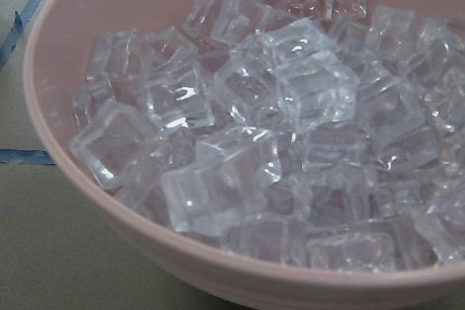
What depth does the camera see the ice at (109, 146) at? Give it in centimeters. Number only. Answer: 16.3
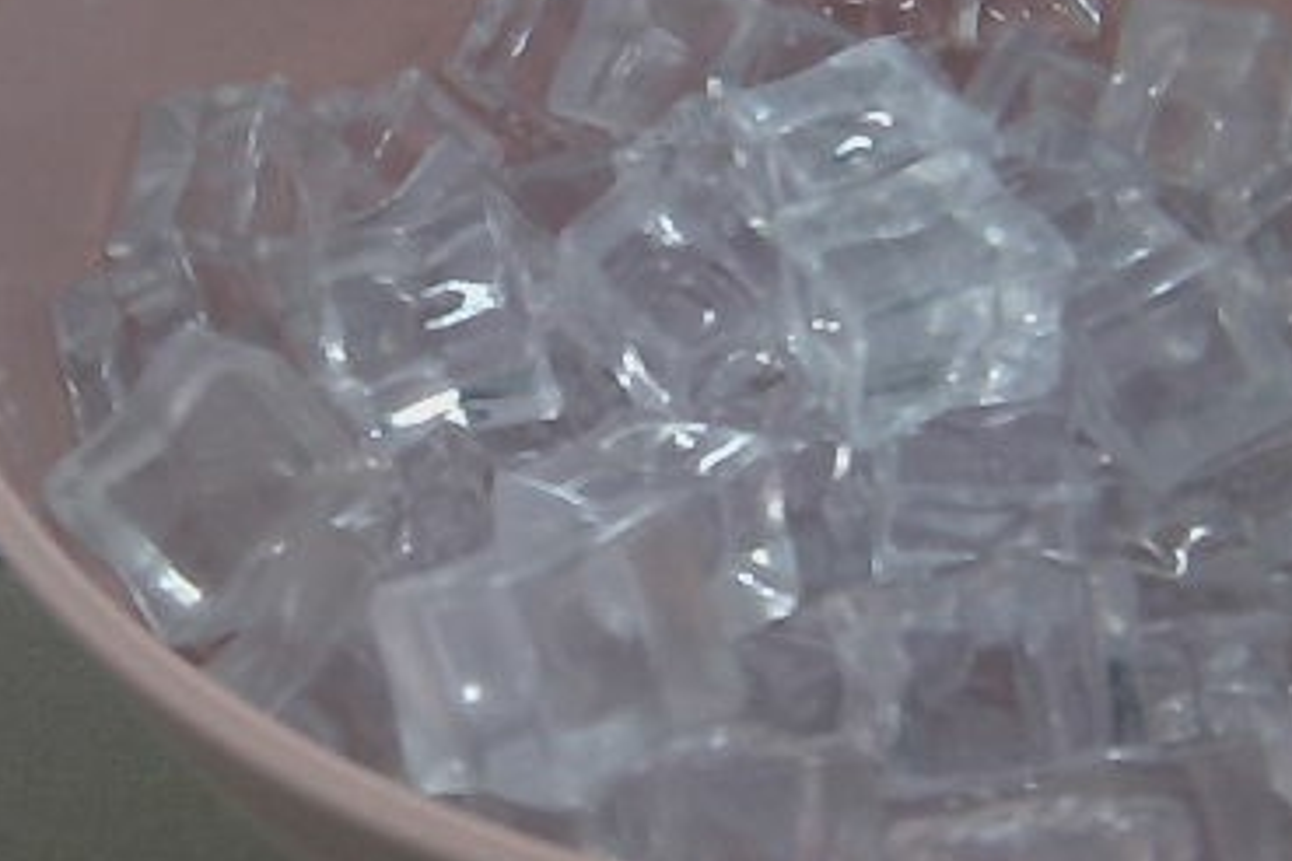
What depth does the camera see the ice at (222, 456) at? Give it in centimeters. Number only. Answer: 16.4
